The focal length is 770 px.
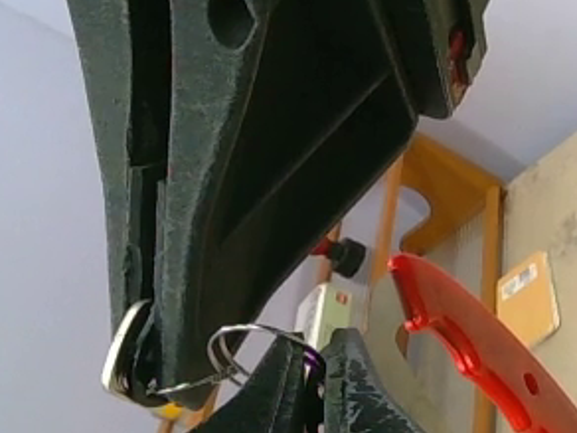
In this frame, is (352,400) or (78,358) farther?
(78,358)

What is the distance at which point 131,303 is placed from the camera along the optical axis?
15.0cm

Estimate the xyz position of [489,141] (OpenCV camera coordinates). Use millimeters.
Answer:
(242, -91, 910)

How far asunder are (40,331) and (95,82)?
69.9 cm

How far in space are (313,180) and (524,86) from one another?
0.727 metres

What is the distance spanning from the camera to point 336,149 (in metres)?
0.170

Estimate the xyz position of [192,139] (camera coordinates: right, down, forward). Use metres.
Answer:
(-0.016, -0.013, 0.129)

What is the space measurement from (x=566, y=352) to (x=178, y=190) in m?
0.616

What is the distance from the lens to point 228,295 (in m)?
0.157

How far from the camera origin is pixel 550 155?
83.7 cm

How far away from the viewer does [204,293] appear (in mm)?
149

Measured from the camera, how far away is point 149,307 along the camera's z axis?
0.149m

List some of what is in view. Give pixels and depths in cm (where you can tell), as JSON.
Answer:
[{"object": "keyring", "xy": [222, 352]}, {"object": "small flat silver metal key", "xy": [125, 346], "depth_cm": 14.9}]

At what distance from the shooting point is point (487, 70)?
2.725 feet

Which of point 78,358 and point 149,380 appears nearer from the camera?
point 149,380

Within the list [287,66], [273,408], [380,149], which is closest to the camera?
[273,408]

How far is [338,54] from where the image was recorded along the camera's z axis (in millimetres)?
148

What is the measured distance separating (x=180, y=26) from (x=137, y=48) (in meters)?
0.012
